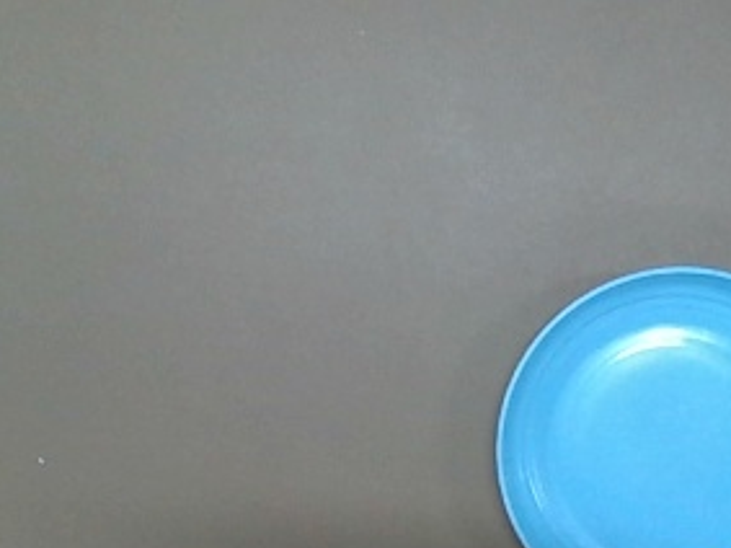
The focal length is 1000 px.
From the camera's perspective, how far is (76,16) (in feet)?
1.948

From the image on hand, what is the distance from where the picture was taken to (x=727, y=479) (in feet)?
1.750

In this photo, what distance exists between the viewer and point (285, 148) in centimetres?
57.7

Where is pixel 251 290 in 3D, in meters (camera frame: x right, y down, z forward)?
(-0.063, 0.011, 0.576)

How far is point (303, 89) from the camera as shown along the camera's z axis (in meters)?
0.578

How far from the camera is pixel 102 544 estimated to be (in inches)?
22.77

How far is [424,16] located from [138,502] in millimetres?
316

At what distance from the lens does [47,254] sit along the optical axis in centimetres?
59.0

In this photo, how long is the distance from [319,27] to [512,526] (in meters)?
0.297

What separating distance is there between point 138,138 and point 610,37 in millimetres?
267

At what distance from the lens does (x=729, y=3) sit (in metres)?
0.554

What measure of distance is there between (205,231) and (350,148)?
0.306 feet

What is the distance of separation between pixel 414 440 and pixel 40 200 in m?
0.250

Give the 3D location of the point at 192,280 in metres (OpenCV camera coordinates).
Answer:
(-0.096, 0.005, 0.579)

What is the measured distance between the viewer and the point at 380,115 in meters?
0.572

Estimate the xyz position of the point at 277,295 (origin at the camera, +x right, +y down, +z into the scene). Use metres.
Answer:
(-0.048, 0.013, 0.574)

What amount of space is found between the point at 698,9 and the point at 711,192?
0.099 m

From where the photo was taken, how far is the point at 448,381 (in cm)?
56.1
